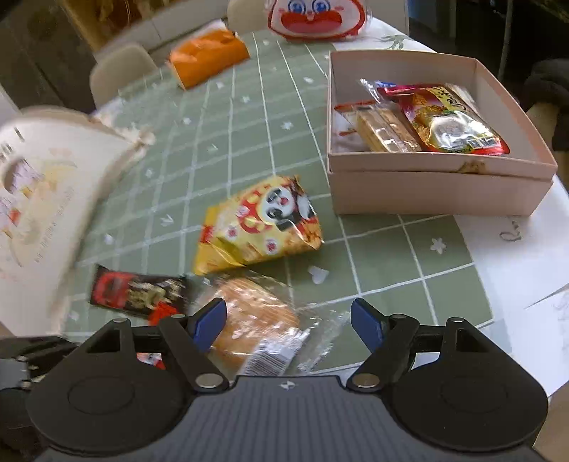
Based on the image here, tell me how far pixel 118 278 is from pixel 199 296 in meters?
0.102

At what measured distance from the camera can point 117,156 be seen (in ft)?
1.109

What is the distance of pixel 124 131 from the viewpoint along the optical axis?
433 mm

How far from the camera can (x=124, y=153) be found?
1.140 feet

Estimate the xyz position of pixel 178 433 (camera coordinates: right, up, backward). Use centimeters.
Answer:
(-2.1, -3.7, -3.8)

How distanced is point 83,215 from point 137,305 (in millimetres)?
190

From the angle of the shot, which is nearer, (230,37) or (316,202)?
(316,202)

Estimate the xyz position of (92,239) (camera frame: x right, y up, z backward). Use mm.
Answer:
(-266, 1, -290)

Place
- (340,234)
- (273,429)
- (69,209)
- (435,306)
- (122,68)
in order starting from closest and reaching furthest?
(273,429) < (435,306) < (340,234) < (69,209) < (122,68)

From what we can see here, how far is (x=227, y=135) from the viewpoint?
31.6 cm

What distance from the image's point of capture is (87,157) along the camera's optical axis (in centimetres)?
29.9

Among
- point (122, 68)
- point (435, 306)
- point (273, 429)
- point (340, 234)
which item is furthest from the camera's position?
point (122, 68)

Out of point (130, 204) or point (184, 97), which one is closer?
point (130, 204)

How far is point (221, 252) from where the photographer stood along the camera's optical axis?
20.0 centimetres

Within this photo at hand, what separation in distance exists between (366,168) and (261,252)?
0.094 m

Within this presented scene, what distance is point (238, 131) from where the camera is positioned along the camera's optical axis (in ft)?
1.030

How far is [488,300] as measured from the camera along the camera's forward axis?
0.503ft

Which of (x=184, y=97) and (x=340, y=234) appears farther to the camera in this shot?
(x=184, y=97)

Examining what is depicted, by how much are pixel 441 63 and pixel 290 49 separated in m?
0.320

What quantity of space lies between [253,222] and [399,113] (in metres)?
0.166

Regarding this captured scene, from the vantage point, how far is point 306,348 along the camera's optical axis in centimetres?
17.3

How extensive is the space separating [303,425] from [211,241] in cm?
18.1

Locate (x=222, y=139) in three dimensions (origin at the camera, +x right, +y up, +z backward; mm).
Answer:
(-83, 128, -314)
